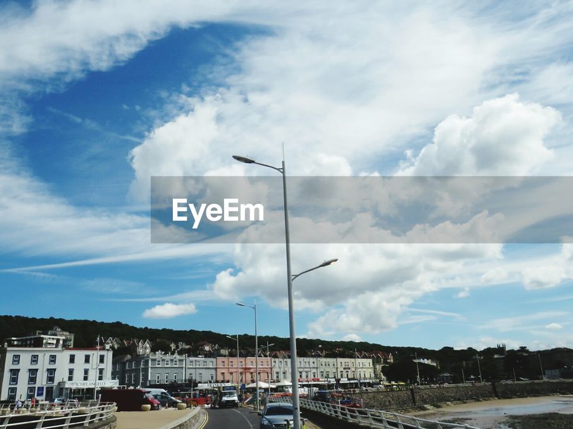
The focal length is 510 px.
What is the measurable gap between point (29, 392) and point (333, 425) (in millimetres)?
65528

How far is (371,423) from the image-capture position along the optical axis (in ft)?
77.0

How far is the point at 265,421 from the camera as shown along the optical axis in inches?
1041

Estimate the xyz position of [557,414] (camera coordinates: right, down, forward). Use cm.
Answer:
(3708, 2745, 7165)

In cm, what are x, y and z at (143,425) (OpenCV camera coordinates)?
(-855, 1261, 3044)

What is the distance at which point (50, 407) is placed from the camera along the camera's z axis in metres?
47.0

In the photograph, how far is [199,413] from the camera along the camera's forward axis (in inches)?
1900

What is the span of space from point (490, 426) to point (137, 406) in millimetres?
38034

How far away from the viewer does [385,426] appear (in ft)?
69.3

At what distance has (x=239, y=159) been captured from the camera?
2028cm

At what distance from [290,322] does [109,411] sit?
16.3 m

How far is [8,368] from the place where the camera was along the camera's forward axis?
7747cm

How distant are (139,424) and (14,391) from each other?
58095 mm

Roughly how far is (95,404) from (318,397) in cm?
4422

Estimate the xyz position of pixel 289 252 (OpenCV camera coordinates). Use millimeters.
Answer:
(83, 1514, 20385)

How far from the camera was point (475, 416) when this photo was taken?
243ft

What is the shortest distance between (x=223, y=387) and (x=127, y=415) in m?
37.0

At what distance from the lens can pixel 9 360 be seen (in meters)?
77.5
